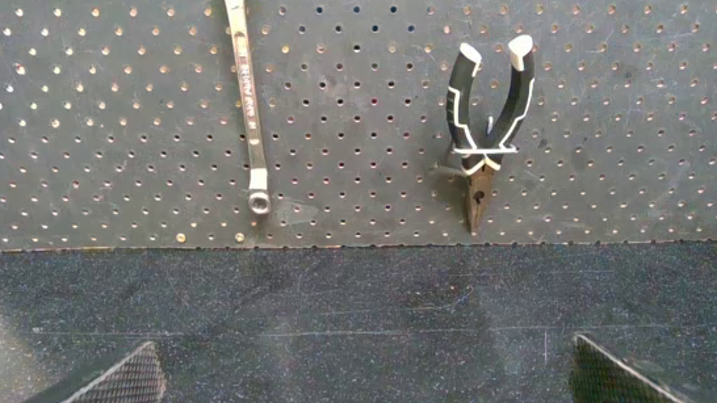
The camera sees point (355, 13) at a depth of 298 millimeters.
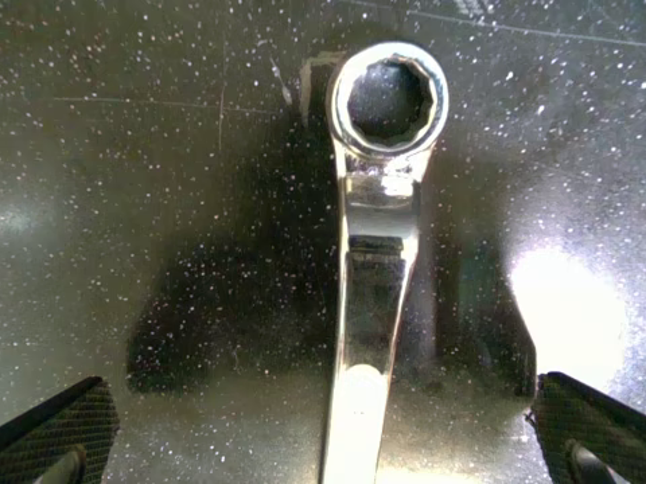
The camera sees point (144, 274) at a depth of 98 millimeters.
